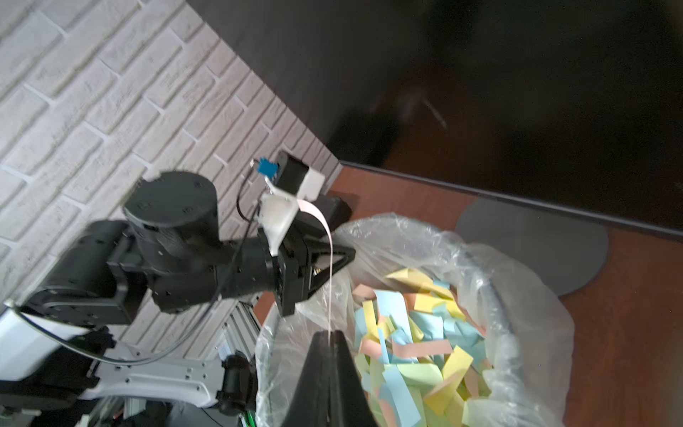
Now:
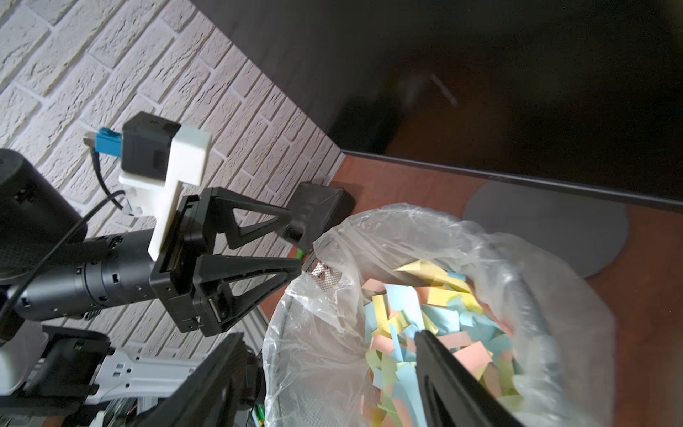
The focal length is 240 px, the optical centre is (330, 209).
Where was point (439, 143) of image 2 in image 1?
[428, 159]
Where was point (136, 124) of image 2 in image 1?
moved
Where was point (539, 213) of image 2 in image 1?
[523, 228]
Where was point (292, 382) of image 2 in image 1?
[282, 380]
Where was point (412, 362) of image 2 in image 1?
[398, 364]
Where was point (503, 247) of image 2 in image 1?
[477, 255]
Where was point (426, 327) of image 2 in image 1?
[412, 331]
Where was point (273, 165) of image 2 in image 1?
hidden
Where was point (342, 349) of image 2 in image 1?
hidden
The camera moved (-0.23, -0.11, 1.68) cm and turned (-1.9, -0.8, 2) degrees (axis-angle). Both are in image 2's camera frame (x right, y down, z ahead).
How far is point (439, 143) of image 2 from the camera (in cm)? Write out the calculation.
Match in image 1: (428, 159)
Lens distortion: small
Corrected for the turn = (428, 159) rotated by (1.9, 0.8, -2) degrees = (431, 147)
Disparity in x = 431 - 439 = -8 px, too small to triangulate
Depth by eye ≈ 29.8 cm
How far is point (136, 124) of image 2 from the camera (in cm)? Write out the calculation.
Match in image 1: it moved, so can't triangulate
Depth by eye ≈ 15.4 cm
